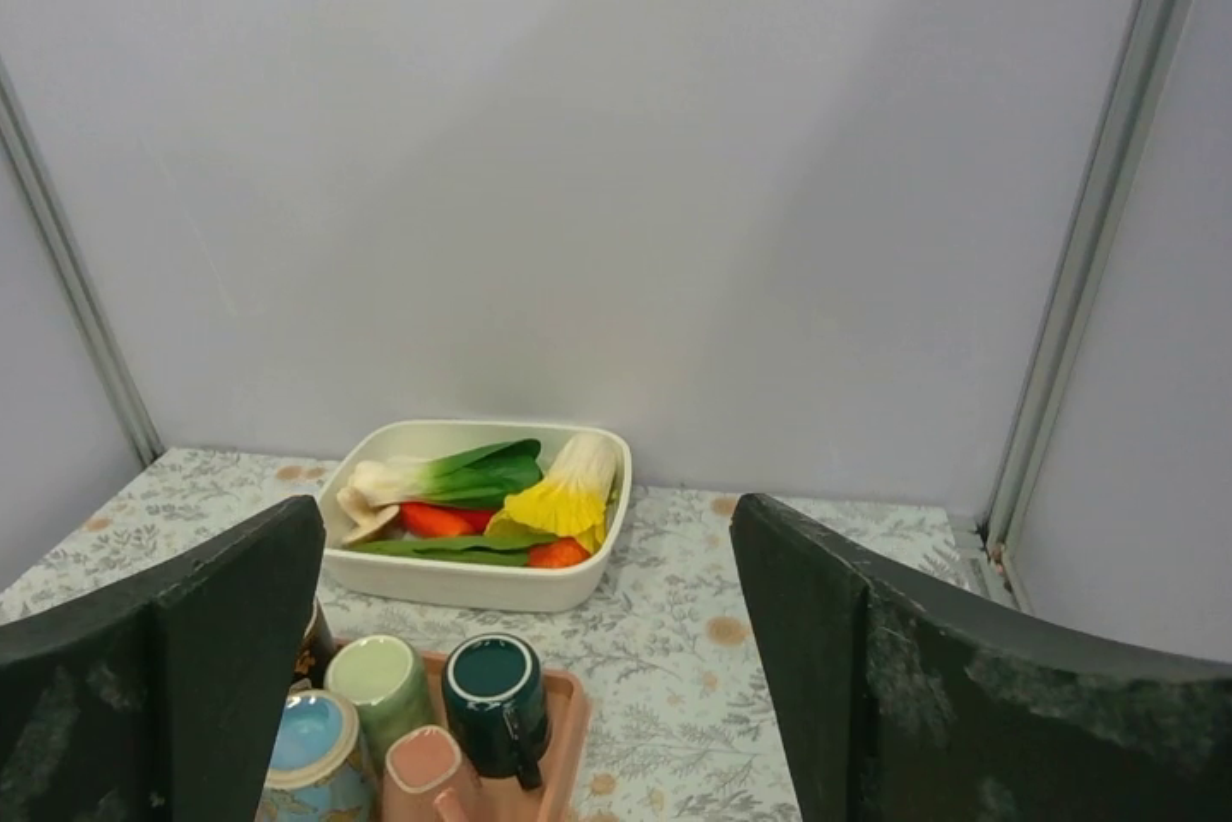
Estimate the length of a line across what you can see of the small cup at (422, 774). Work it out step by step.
Physical span ≈ 6.4 cm
Edges: (385, 774), (476, 774)
Apparent span = 476 - 385 = 91 px
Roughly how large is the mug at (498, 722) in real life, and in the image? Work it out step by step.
Physical span ≈ 11.2 cm
Edges: (485, 636), (506, 776)
Apparent span = √((506 - 485)² + (776 - 636)²) = 142 px
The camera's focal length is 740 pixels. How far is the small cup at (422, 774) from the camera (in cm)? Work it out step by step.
Distance from the camera = focal length × physical span / apparent span = 740 × 6.4 / 91 = 52.0 cm
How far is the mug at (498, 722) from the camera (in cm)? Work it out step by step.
Distance from the camera = focal length × physical span / apparent span = 740 × 11.2 / 142 = 58.4 cm
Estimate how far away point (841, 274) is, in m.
0.773
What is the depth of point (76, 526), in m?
1.063
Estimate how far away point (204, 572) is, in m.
0.099
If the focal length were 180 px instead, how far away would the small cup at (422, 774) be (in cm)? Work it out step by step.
Distance from the camera = focal length × physical span / apparent span = 180 × 6.4 / 91 = 12.7 cm
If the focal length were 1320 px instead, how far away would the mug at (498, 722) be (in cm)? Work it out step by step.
Distance from the camera = focal length × physical span / apparent span = 1320 × 11.2 / 142 = 104.1 cm
